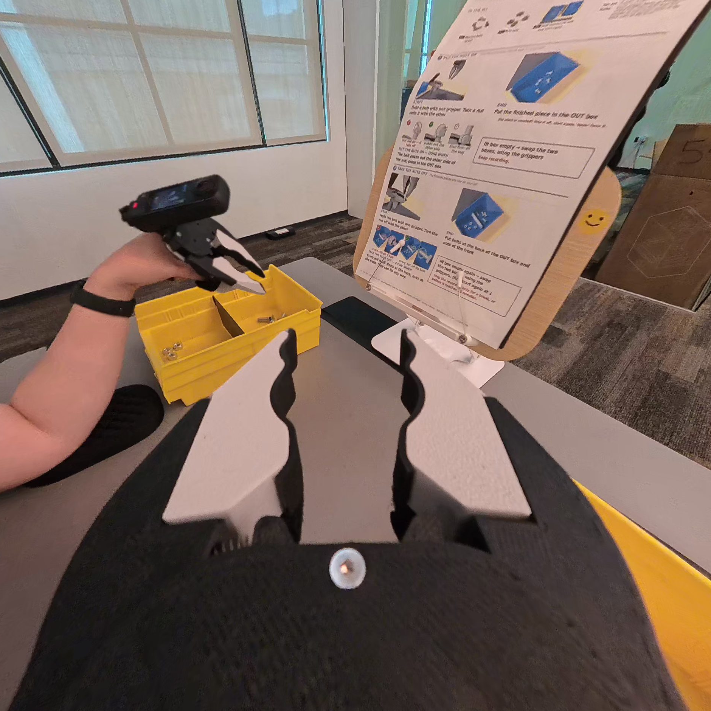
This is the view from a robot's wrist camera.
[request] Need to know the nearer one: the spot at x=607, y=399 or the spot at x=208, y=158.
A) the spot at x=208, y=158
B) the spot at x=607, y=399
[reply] B
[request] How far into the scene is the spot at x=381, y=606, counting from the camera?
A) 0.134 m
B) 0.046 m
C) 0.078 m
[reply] B
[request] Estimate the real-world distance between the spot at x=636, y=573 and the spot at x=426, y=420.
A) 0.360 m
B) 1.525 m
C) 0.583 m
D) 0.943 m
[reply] A
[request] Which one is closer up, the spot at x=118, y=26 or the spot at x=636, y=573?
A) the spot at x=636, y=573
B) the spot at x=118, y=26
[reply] A
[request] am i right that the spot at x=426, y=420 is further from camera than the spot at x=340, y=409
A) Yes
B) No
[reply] B
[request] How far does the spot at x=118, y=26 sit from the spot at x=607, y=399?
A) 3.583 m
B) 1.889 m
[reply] A
